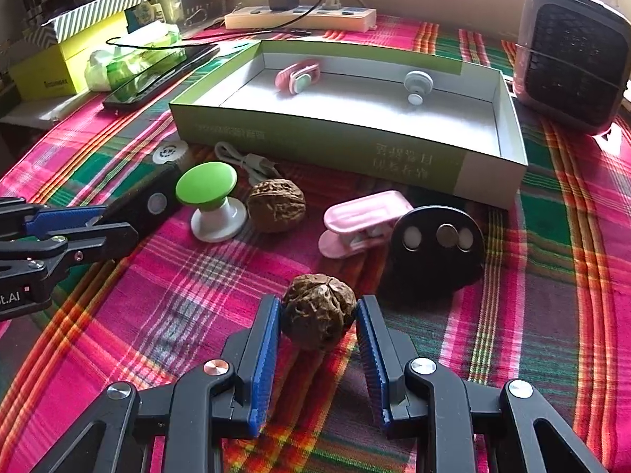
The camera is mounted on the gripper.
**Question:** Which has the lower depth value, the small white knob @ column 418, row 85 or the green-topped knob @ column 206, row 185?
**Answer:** the green-topped knob

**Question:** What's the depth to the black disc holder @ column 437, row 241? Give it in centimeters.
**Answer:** 14.4 cm

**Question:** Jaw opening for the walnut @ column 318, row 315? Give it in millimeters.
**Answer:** 26 mm

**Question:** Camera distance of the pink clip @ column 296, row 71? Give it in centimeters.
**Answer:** 28.4 cm

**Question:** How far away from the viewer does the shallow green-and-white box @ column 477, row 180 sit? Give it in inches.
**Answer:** 6.7 in

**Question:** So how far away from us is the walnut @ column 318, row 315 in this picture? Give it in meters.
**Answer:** 0.109 m

